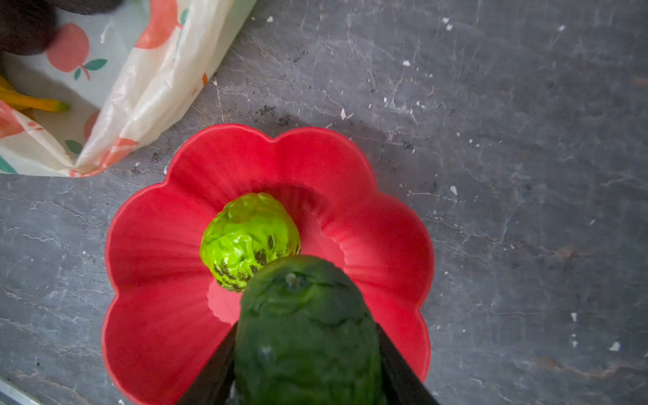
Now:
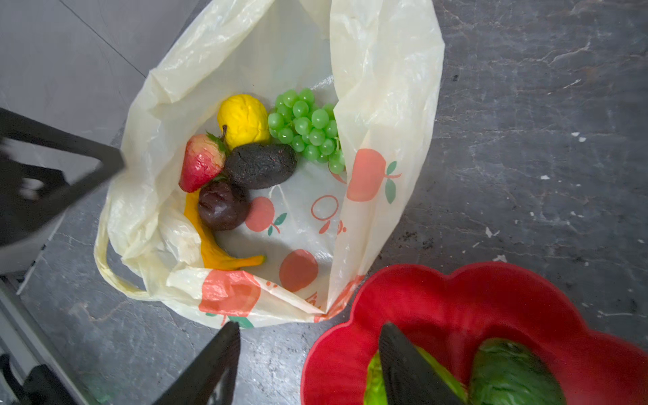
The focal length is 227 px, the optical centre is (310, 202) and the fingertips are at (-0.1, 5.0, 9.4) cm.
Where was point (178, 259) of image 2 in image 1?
out of view
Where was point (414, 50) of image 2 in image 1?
out of view
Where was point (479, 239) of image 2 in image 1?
[333, 120]
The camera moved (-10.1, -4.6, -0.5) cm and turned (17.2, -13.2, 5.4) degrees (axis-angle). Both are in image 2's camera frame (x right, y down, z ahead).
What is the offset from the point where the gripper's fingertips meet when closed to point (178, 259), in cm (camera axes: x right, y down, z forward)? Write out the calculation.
In image 1: out of view, so can't triangulate
Depth by eye ~ 24.7 cm
Right of the camera ~ -14.4 cm
Down from the camera ~ 5.8 cm
Offset = (right, down, depth) - fingertips = (-14.4, 5.8, 24.7) - (-0.1, 5.0, 9.4) = (-14.3, 0.8, 15.3) cm
Between the fingers? no
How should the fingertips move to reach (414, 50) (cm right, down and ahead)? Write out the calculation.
In image 1: out of view, so can't triangulate
Depth by eye ~ 15.5 cm
Right of the camera ~ 7.1 cm
Down from the camera ~ -9.7 cm
Offset = (right, down, depth) - fingertips = (7.1, -9.7, 15.5) - (-0.1, 5.0, 9.4) = (7.2, -14.7, 6.1) cm
Between the fingers? no
